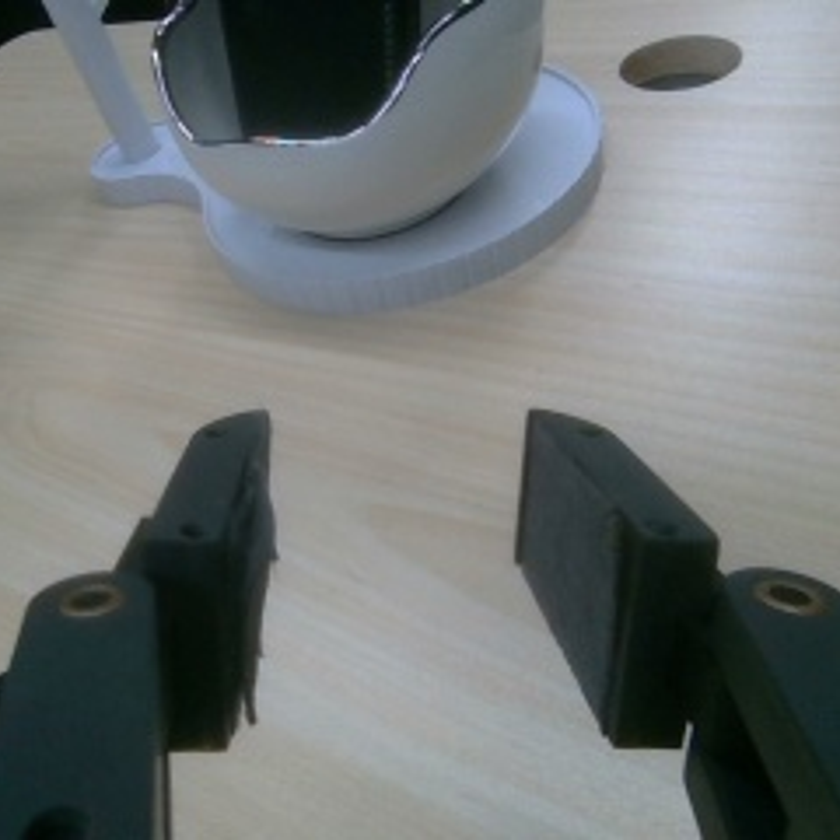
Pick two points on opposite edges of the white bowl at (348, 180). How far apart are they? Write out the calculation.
True size: about 11.5 cm
Edge pixels: (173, 119), (516, 119)
Size in the image = 516 - 173 = 343 px
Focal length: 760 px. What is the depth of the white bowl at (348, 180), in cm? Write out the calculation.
Depth = focal length * true size / size in the image = 760 * 11.5 / 343 = 25.5 cm
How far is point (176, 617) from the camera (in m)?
0.075
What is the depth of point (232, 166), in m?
0.245
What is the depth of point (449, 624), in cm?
19.0
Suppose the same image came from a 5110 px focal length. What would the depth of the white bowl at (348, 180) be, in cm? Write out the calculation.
Depth = focal length * true size / size in the image = 5110 * 11.5 / 343 = 171.3 cm
